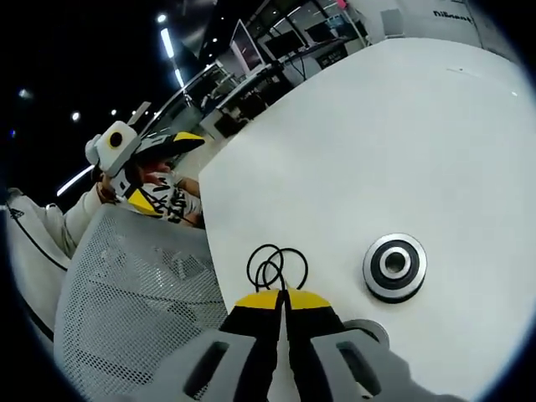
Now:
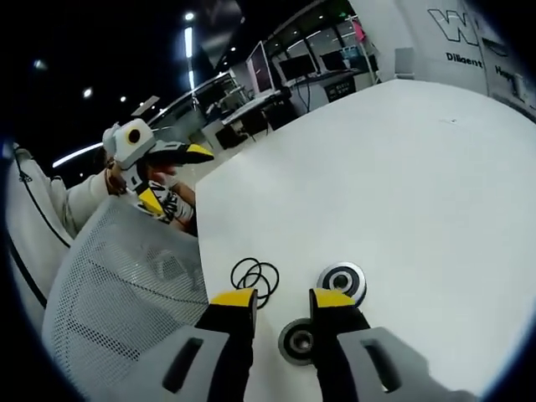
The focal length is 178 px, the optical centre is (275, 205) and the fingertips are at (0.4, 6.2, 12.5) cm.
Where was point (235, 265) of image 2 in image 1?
[251, 255]
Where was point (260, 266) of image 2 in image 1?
[281, 253]
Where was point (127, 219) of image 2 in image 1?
[124, 225]
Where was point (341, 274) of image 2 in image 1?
[394, 251]
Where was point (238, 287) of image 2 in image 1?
[257, 284]
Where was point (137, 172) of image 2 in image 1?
[125, 176]
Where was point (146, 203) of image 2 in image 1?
[136, 206]
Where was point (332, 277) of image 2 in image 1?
[382, 257]
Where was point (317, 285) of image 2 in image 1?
[364, 271]
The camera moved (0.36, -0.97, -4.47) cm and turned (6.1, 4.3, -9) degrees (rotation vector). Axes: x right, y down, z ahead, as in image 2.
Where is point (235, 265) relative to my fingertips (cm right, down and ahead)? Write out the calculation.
In image 1: (251, 255)
Lens distortion: small
Without the rotation = (251, 255) rotated by (-6.1, -4.3, 9) degrees = (227, 271)
Shift in x = 227 − 235 = -8 px, too small to triangulate
Depth by eye ≈ 21.7 cm
Right of the camera ≈ -5.1 cm
Down from the camera ≈ 7.8 cm
From the fingertips = (right, down, depth) − fingertips = (-5.1, 7.8, 21.7) − (0.4, 6.2, 12.5) = (-5.5, 1.6, 9.2) cm
Is that point where the fingertips would close? no
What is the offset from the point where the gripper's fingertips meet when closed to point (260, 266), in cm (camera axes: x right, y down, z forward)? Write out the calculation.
In image 1: (281, 253)
Lens distortion: small
Without the rotation = (281, 253) rotated by (-6.1, -4.3, 9) degrees = (258, 273)
Shift in y = 273 − 266 = 7 px, too small to triangulate
Depth by eye ≈ 20.0 cm
Right of the camera ≈ -1.8 cm
Down from the camera ≈ 7.2 cm
From the fingertips = (right, down, depth) − fingertips = (-1.8, 7.2, 20.0) − (0.4, 6.2, 12.5) = (-2.2, 1.0, 7.5) cm
Is that point where the fingertips would close? no
